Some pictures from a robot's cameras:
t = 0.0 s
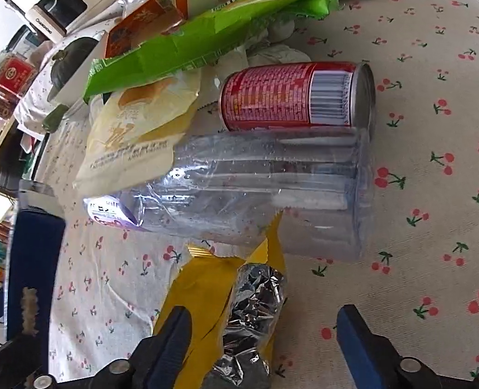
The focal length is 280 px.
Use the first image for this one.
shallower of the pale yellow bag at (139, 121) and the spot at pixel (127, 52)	spot at pixel (127, 52)
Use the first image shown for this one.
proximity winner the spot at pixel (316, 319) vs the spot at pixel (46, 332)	spot at pixel (46, 332)
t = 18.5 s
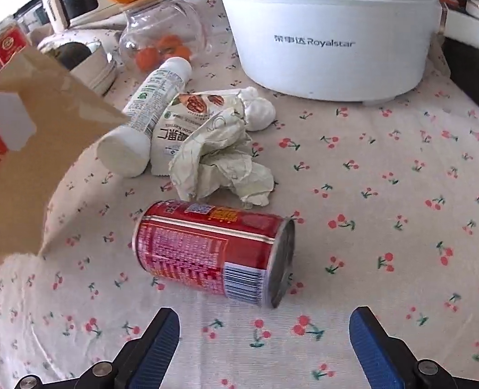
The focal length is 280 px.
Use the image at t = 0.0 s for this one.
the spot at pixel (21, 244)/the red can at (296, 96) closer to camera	spot at pixel (21, 244)
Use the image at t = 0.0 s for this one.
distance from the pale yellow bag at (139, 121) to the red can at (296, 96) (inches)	4
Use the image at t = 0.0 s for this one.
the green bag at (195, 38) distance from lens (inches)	6
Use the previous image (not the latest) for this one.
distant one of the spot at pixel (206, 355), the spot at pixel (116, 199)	spot at pixel (116, 199)
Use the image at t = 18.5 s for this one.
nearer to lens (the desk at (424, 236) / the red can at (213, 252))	red can
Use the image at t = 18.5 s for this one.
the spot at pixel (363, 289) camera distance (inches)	6
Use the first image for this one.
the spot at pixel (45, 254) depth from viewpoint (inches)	4
